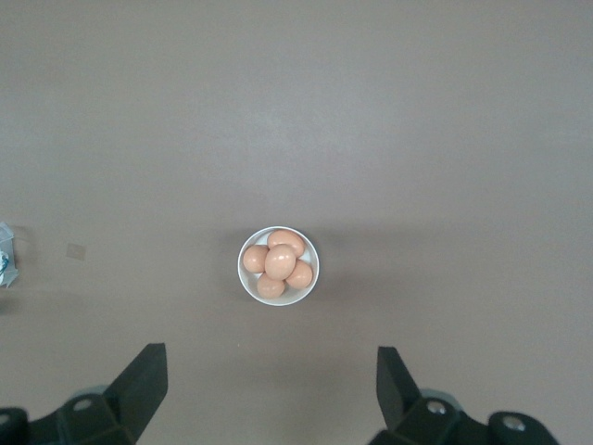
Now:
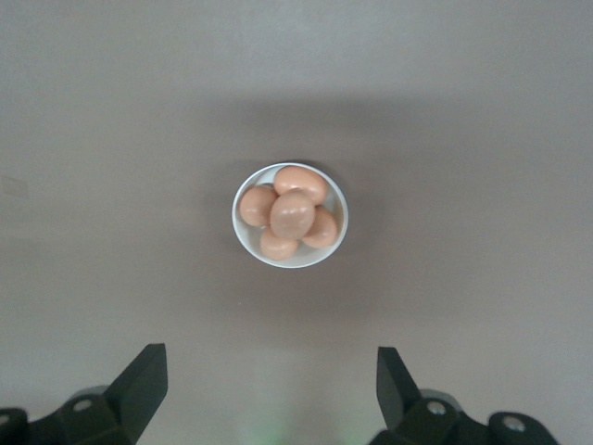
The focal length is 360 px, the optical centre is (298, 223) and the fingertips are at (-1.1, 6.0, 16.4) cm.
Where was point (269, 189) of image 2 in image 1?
[264, 247]
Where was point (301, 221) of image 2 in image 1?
[286, 265]
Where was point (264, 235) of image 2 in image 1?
[260, 280]
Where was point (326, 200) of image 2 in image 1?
[304, 255]
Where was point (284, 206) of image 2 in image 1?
[275, 254]
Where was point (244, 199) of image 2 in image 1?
[246, 252]
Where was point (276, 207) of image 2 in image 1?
[269, 255]
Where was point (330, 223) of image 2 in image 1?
[307, 269]
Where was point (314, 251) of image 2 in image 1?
[296, 292]
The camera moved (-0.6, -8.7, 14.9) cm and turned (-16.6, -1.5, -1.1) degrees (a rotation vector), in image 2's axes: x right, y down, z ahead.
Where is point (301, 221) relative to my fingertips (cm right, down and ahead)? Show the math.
Same point in image 1: (286, 265)
Lens distortion: small
Without the rotation = (286, 265) rotated by (16.6, 1.5, 1.1) degrees = (296, 160)
Disparity in y = 160 - 221 = -61 px
Pixels from centre = 160 - 223 = -63 px
Depth = (focal length * move down - pixels from centre * move ahead) / disparity = (360 * (-8.7) - (-63) * 14.9) / (-61) = (-3132 - (-938.7)) / (-61) = -2193.3 / (-61) = 36.0 cm
Right of the camera = (x - centre x) * depth / focal length = (301 - 298) * 36.0 / 360 = 0.3 cm
Down from the camera = (y - centre y) * depth / focal length = (221 - 223) * 36.0 / 360 = -0.2 cm
From the fingertips = (right, down, depth) - fingertips = (0.3, -0.2, 36.0) - (-1.1, 6.0, 16.4) = (1.4, -6.2, 19.6) cm
Between the fingers? no
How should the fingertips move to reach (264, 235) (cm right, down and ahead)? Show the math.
Same point in image 1: (260, 280)
Lens distortion: small
Without the rotation = (260, 280) rotated by (16.6, 1.5, 1.1) degrees = (270, 174)
Disparity in y = 174 - 235 = -61 px
Pixels from centre = 174 - 223 = -49 px
Depth = (focal length * move down - pixels from centre * move ahead) / disparity = (360 * (-8.7) - (-49) * 14.9) / (-61) = (-3132 - (-730.1)) / (-61) = -2401.9 / (-61) = 39.4 cm
Right of the camera = (x - centre x) * depth / focal length = (264 - 298) * 39.4 / 360 = -3.7 cm
Down from the camera = (y - centre y) * depth / focal length = (235 - 223) * 39.4 / 360 = 1.3 cm
From the fingertips = (right, down, depth) - fingertips = (-3.7, 1.3, 39.4) - (-1.1, 6.0, 16.4) = (-2.6, -4.7, 23.0) cm
Between the fingers? no
